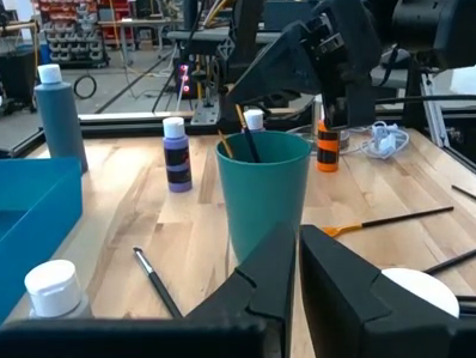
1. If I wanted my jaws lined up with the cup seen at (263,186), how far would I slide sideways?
left by 0.8 centimetres
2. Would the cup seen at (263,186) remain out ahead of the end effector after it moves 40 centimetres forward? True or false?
false
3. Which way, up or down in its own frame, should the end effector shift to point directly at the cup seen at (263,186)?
down
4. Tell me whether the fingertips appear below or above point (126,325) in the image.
above
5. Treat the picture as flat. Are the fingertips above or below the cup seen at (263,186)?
below
